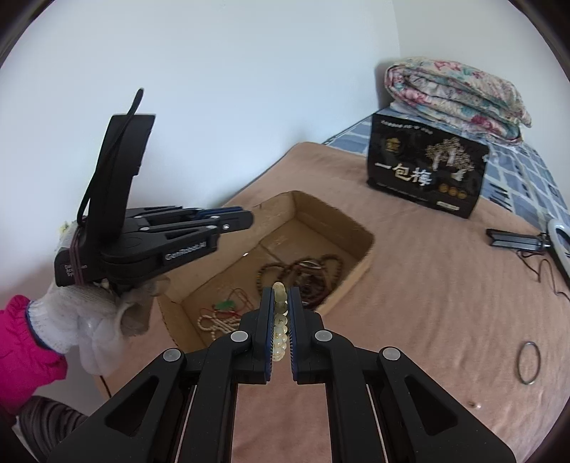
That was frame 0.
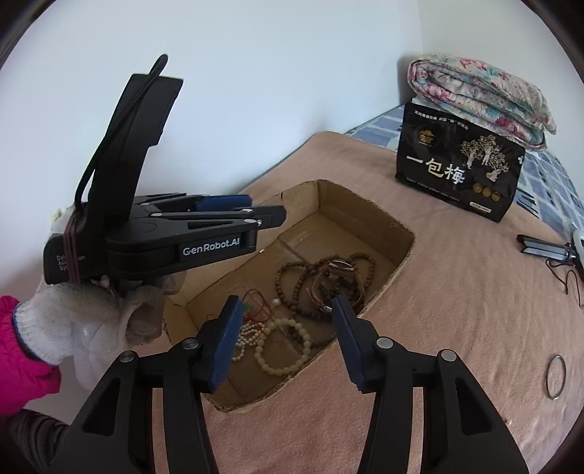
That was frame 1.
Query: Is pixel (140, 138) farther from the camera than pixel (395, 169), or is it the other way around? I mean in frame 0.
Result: I think pixel (395, 169).
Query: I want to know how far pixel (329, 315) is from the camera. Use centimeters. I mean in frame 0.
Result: Close to 25.6 centimetres.
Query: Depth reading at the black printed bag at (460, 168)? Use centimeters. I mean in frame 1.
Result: 27.5 centimetres, roughly.
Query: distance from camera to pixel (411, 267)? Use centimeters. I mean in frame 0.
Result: It's roughly 27.5 centimetres from the lens.
